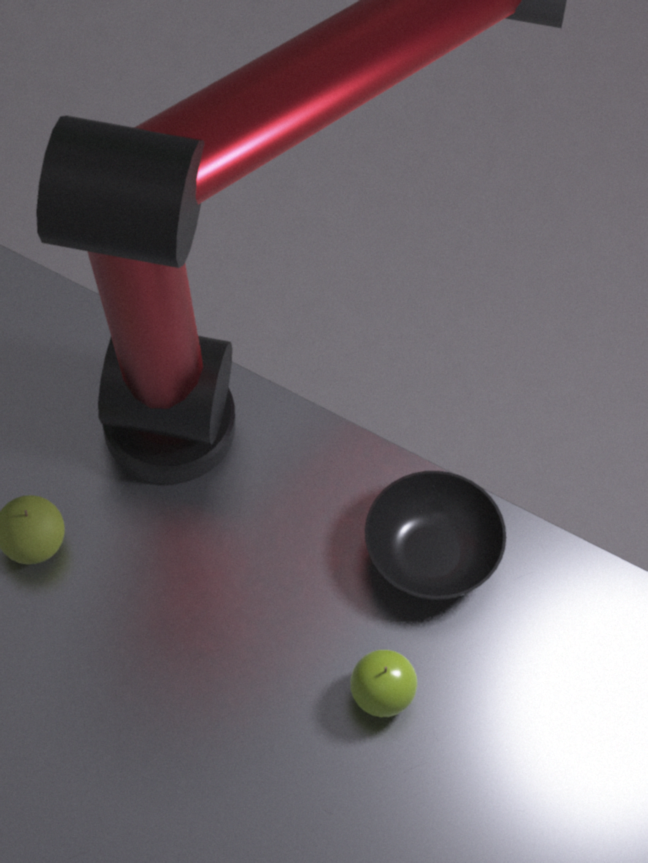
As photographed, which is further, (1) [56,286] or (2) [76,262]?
(2) [76,262]

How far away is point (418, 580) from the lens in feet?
6.807

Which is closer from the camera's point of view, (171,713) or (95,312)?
(171,713)

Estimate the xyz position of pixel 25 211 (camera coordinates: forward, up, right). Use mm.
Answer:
(3146, 327, -444)

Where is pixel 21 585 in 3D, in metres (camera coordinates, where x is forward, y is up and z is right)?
(2.067, -0.151, -0.296)

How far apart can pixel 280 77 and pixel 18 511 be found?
54.7 centimetres

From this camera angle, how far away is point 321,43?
176.0 centimetres

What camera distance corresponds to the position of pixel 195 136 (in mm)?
1662

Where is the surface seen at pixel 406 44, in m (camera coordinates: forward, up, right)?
(1.805, 0.331, 0.070)

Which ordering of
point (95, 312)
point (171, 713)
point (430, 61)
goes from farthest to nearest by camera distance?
point (95, 312) > point (171, 713) > point (430, 61)

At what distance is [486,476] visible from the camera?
116.37 inches

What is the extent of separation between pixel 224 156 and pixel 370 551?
1.676 ft

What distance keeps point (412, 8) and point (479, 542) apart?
55.2cm

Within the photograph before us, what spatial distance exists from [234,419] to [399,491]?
0.605 feet

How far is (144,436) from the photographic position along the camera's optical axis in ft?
6.903

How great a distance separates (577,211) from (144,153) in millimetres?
1644

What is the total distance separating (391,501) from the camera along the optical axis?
208.8 cm

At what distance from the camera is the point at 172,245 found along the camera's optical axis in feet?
5.324

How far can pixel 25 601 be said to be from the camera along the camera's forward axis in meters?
2.059

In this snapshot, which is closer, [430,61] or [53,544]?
[430,61]

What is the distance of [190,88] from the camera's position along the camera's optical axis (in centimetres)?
326.2

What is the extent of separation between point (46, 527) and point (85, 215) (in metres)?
0.497

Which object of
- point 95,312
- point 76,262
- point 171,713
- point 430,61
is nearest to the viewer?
point 430,61
